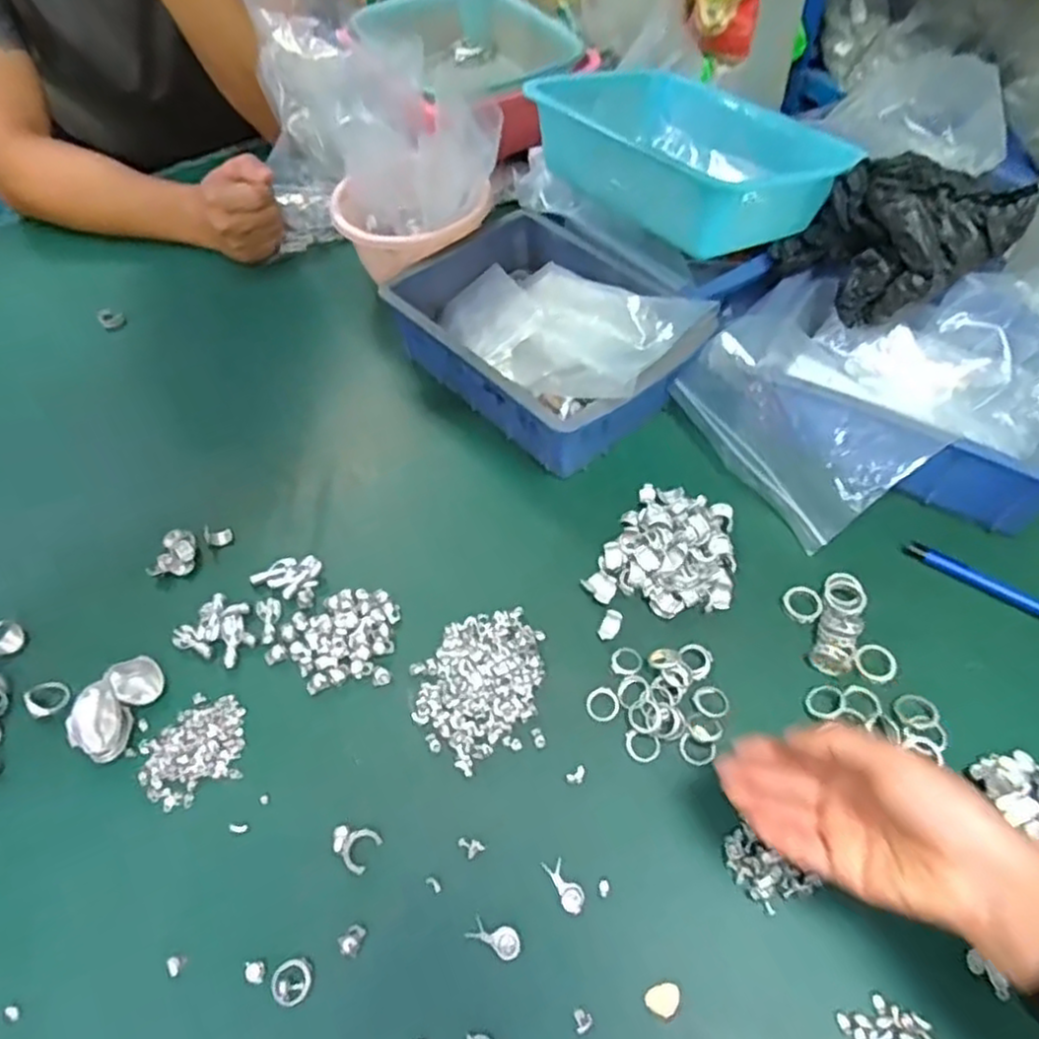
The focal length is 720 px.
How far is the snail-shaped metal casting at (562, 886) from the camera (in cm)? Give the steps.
Edge pixels: (556, 861), (581, 913)
True span ≈ 3.2 cm
Apparent span = √((581 − 556)² + (913 − 861)²) = 58 px
Depth = focal length × true span / apparent span = 720 × 3.2 / 58 = 39.7 cm
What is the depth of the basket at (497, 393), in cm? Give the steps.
Edge pixels: (453, 247), (656, 413)
True span ≈ 22.9 cm
Apparent span = √((656 − 453)² + (413 − 247)²) = 262 px
Depth = focal length × true span / apparent span = 720 × 22.9 / 262 = 62.9 cm
